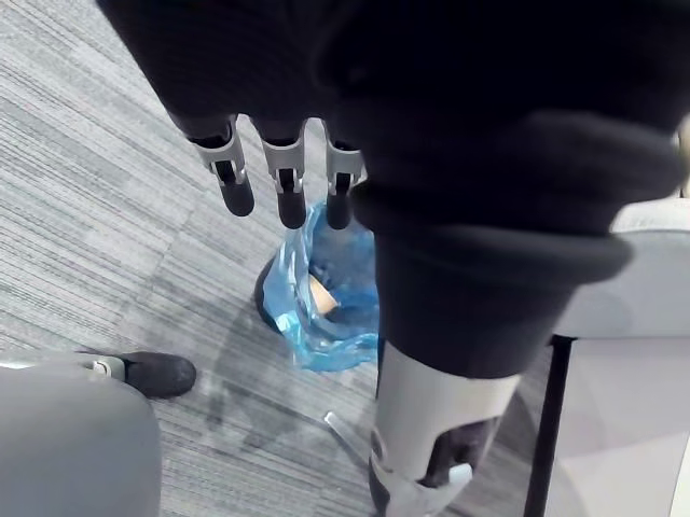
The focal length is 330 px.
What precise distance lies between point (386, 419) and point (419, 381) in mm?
16

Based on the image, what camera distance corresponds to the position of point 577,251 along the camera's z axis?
4.6 cm

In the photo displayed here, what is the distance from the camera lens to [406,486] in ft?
0.253

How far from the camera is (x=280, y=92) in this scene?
0.235ft

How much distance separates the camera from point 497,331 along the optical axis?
52 millimetres

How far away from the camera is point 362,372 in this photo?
2.301 feet

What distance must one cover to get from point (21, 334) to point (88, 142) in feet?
1.002

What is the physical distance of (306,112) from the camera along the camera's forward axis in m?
0.080

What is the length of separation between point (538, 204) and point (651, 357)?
1.146 metres

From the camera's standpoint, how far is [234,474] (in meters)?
0.549

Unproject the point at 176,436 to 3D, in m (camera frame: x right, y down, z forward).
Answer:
(-0.281, 0.266, 0.517)

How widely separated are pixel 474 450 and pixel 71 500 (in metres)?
0.135

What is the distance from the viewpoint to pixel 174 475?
50.8 centimetres

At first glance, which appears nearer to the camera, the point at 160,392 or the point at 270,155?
the point at 270,155

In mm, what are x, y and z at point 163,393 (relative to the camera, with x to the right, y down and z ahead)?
(-294, 192, 503)

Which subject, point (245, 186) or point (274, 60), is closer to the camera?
point (274, 60)

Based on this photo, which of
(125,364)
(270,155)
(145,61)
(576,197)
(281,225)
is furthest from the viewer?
(281,225)

